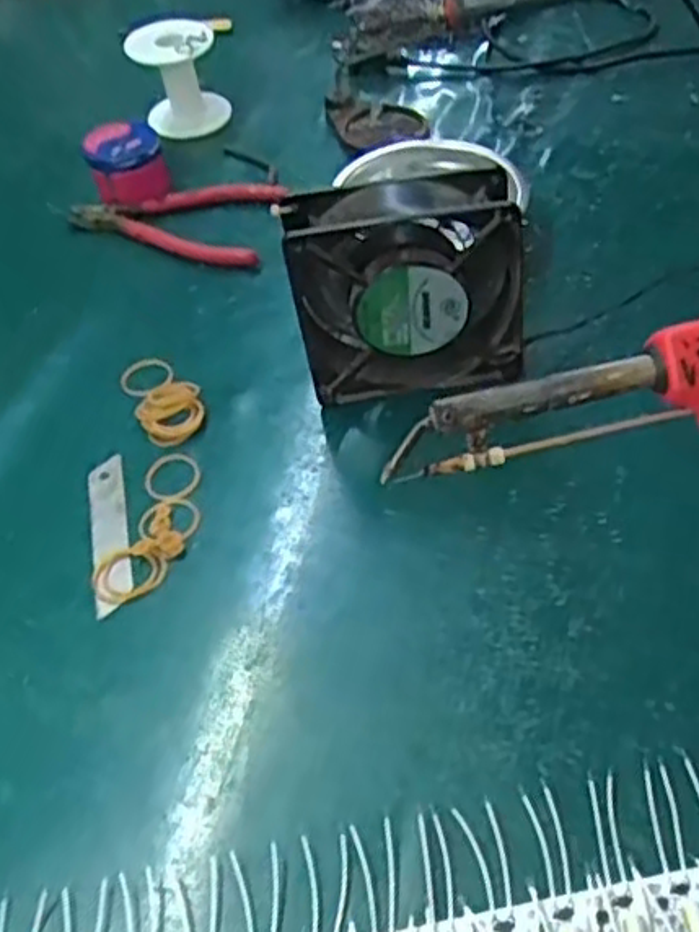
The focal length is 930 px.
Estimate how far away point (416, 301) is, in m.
0.496
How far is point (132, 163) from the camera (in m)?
0.659
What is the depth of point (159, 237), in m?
0.658
